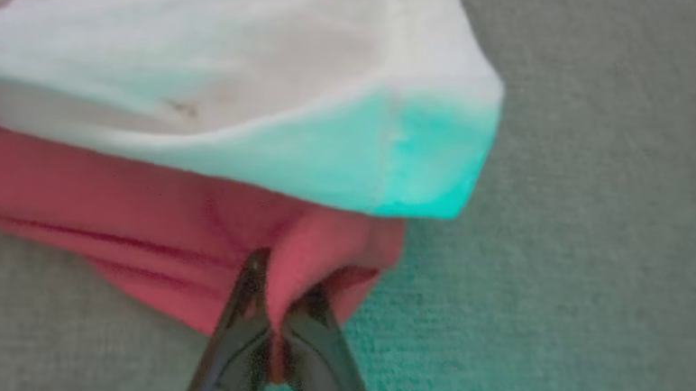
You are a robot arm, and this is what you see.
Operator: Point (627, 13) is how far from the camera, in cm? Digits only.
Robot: 18.4
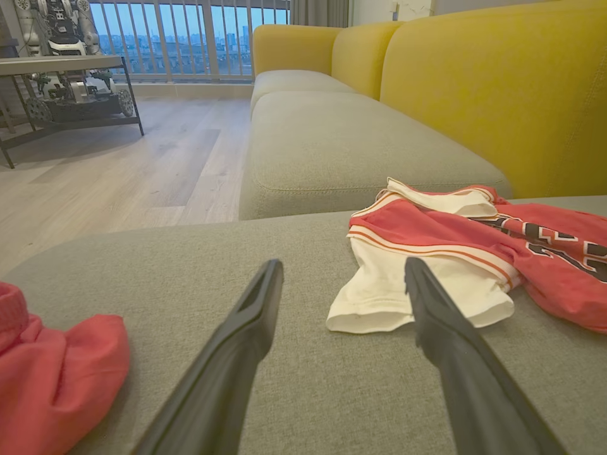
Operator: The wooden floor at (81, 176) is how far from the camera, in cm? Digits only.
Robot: 153.1
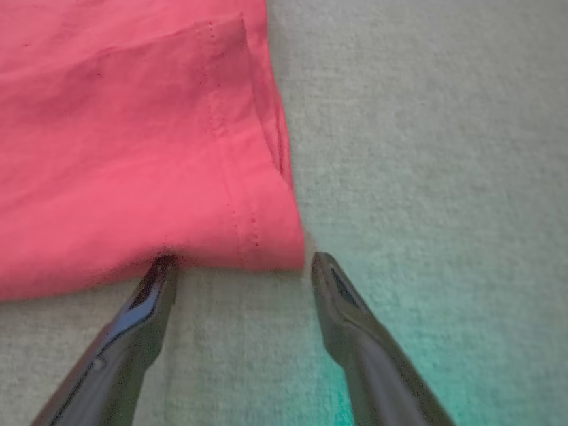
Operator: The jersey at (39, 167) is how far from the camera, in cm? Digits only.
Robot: 11.4
